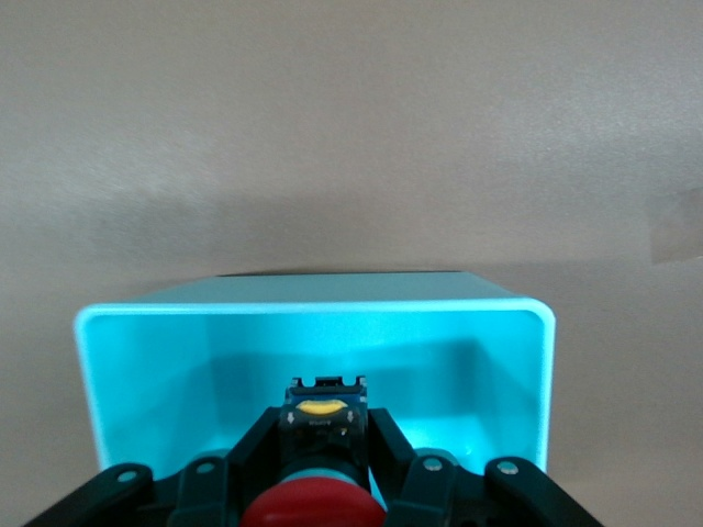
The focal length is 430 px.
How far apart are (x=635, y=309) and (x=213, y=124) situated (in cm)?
20.6

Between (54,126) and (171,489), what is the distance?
0.17 m

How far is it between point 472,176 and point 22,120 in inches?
8.12

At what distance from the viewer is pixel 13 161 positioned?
7.82 inches

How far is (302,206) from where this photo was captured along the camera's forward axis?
0.631ft

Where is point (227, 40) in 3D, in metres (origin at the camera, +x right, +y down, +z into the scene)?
(-0.054, -0.098, 0.181)

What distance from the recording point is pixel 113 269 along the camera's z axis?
8.11 inches

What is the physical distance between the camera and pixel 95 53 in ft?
0.61

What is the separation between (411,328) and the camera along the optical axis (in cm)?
19.9

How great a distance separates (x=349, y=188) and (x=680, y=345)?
0.17 meters

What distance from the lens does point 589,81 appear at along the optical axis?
173 mm

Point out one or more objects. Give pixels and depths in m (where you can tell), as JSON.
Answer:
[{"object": "cyan-blue box", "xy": [309, 312]}, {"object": "red button", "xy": [313, 507], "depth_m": 0.097}]

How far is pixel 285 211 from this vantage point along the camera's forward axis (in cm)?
19.3

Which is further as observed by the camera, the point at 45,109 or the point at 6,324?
the point at 6,324

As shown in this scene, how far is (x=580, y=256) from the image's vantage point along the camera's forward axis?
0.19m

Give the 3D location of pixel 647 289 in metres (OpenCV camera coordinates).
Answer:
(0.130, 0.009, 0.188)

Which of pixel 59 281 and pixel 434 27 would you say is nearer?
pixel 434 27
